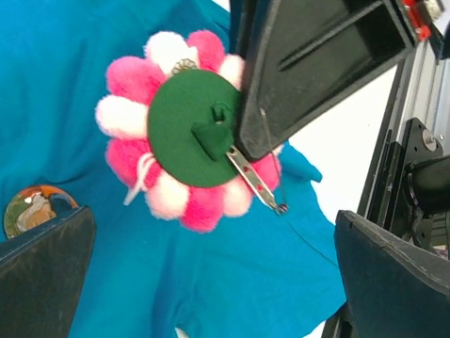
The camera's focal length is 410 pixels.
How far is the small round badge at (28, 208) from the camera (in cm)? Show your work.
Actual span ≈ 3.7 cm
Edge pixels: (4, 220), (64, 191)
Span in the image = √((64 − 4)² + (220 − 191)²) = 67 px
Depth = focal length × actual span / span in the image = 410 × 3.7 / 67 = 22.6 cm
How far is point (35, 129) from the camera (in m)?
0.252
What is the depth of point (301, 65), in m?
0.155
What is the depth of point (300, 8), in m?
0.155
